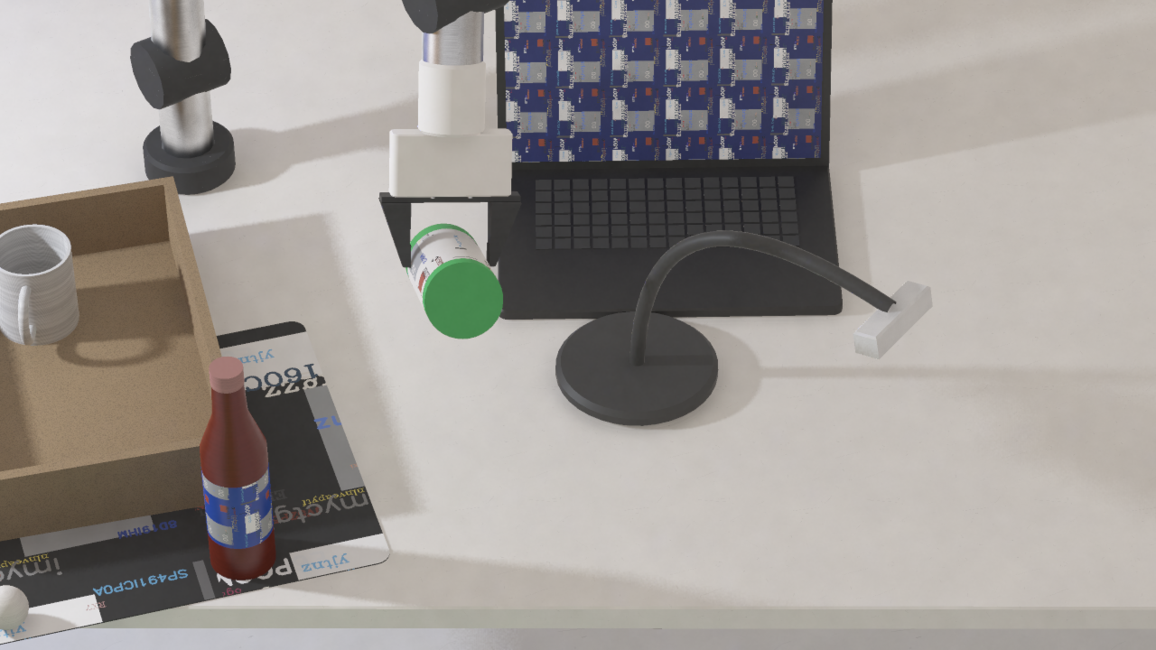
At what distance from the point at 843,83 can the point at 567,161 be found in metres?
0.331

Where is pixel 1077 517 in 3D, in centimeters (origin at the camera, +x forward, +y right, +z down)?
(350.8, 46.1, 17.8)

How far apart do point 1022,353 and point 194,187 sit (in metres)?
0.859

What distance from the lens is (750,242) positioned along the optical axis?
345.1 cm

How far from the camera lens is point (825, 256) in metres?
3.779

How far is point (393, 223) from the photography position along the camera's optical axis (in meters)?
3.399

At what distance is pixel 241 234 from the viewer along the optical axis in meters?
3.832

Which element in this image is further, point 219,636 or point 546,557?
point 219,636

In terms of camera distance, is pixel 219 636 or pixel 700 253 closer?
pixel 700 253

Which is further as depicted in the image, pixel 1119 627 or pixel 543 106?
pixel 543 106

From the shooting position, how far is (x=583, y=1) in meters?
3.809

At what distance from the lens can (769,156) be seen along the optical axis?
3884 millimetres

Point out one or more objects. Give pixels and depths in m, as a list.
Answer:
- mug [37,285]: 3.649 m

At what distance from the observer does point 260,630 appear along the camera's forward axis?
14.198 feet

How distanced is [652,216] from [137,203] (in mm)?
515

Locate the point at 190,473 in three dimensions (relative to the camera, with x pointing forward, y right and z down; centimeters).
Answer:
(349.7, -35.7, 13.7)

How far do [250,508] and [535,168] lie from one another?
63.8 cm

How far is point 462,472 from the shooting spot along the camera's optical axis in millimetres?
3561
